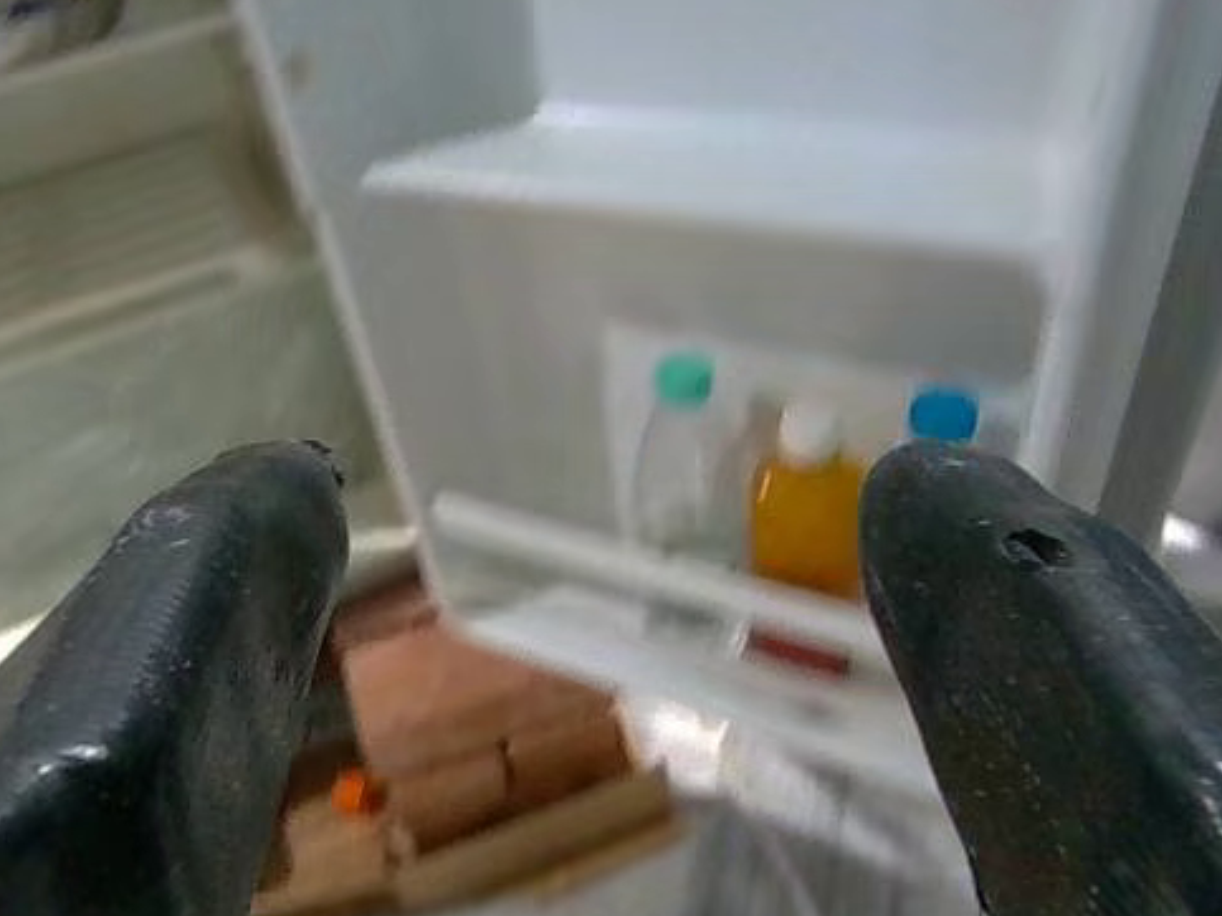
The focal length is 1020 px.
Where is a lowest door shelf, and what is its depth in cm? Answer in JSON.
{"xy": [661, 590], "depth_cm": 57.9}
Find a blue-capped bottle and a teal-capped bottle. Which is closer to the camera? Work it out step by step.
Blue-capped bottle: pixel (939, 413), depth ≈ 46.8 cm
Teal-capped bottle: pixel (676, 451), depth ≈ 58.8 cm
Compare the depths: 46.8 < 58.8
Closer: blue-capped bottle
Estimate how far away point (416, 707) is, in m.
0.820
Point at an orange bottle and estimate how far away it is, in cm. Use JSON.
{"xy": [810, 502], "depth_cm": 53.0}
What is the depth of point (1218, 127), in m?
0.319
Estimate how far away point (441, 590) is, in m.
0.704
